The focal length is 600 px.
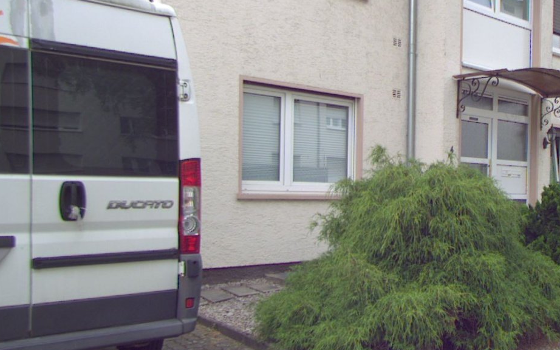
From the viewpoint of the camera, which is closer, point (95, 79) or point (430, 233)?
point (95, 79)

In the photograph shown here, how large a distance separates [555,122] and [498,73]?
9.22ft

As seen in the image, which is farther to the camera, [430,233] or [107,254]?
[430,233]

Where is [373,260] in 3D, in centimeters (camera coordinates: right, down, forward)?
(72, 64, 456)

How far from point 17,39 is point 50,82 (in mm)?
276

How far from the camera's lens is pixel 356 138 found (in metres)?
8.64

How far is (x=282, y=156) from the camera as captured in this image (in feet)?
26.1

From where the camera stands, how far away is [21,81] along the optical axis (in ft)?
11.8

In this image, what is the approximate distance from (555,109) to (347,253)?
8466mm

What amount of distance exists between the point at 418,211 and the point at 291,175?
3.81 metres

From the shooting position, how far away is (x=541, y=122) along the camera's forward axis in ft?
32.1

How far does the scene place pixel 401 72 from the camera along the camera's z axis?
8.98m

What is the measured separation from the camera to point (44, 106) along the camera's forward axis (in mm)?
3668

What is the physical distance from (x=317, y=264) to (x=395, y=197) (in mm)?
944

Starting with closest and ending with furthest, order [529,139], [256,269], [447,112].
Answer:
1. [256,269]
2. [447,112]
3. [529,139]

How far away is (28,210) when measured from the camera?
11.9 feet

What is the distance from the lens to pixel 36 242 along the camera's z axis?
366 centimetres

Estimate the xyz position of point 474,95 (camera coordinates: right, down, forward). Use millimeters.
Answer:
(3015, -1199, 9079)

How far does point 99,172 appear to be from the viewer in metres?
3.83

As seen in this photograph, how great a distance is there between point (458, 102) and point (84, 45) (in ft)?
20.2

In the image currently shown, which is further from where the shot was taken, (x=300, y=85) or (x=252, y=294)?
(x=300, y=85)

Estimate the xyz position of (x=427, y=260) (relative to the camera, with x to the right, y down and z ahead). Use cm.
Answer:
(110, 62, 436)

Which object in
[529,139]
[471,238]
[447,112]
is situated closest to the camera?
[471,238]
